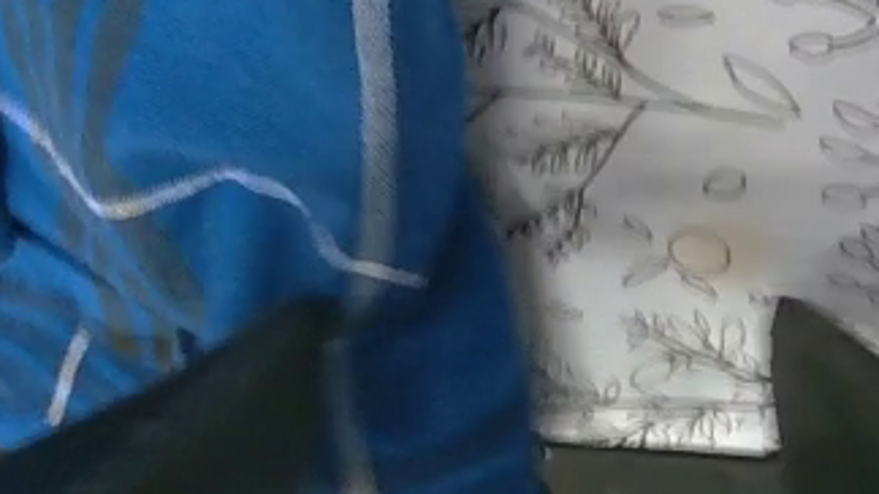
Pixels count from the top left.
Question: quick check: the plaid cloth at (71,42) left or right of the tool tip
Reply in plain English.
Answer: Should be left.

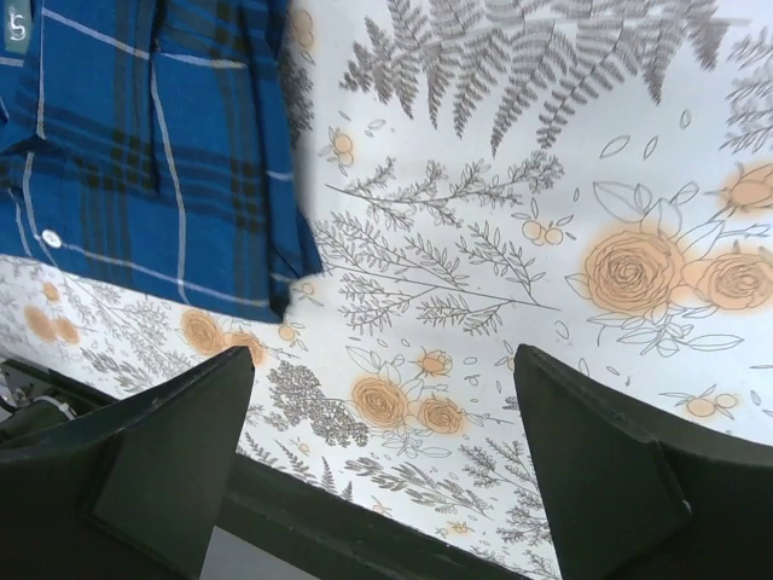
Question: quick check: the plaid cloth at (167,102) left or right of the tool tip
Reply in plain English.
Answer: Should be left.

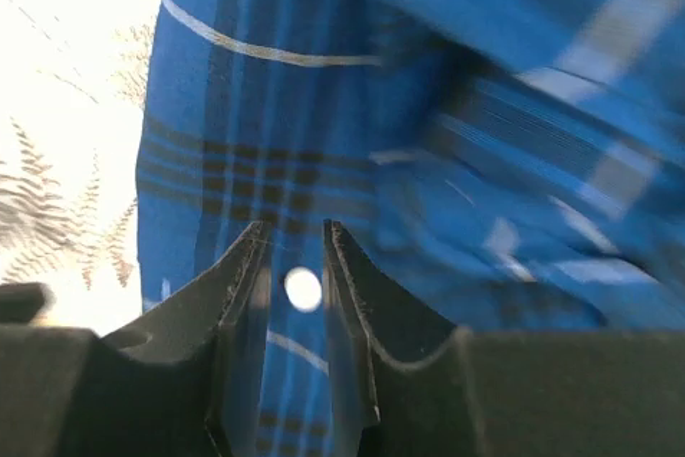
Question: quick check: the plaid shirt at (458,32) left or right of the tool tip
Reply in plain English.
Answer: Should be right.

